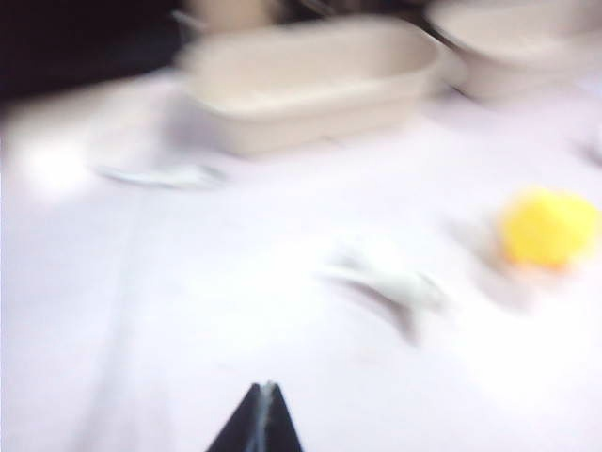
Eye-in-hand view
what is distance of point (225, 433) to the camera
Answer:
Roughly 80 mm from the viewpoint.
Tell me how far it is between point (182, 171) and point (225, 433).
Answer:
I'd say 226 mm.
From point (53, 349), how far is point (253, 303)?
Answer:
Estimated: 94 mm.
